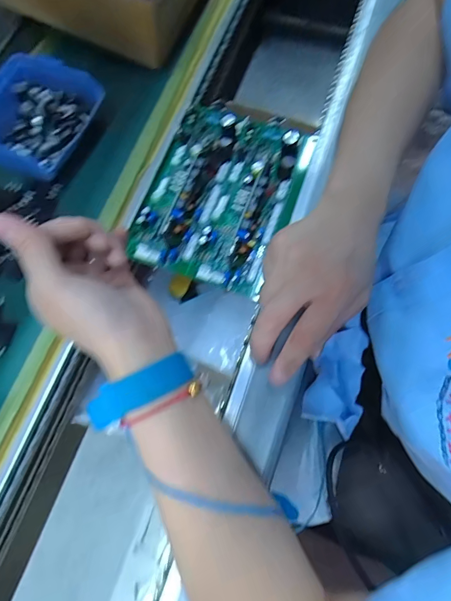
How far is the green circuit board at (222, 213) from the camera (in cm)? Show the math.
Endpoints: (276, 117), (206, 282)
Real span ≈ 16.3 cm
Apparent span = √((276 - 206)² + (282 - 117)²) = 179 px
Focal length ≈ 360 px
Depth = focal length · real span / apparent span = 360 · 16.3 / 179 = 32.8 cm
